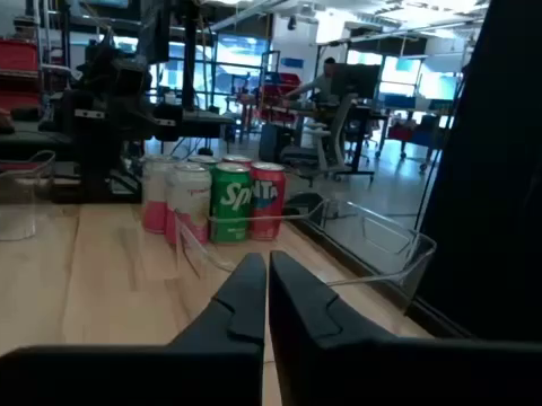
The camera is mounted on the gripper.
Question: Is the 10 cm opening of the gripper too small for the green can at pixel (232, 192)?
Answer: Nope.

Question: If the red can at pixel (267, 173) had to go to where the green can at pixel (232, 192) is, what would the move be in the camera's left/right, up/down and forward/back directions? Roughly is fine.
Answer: Left by 6 cm, then down by 3 cm, then back by 3 cm.

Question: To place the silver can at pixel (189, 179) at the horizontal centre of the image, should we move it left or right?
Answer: Right.

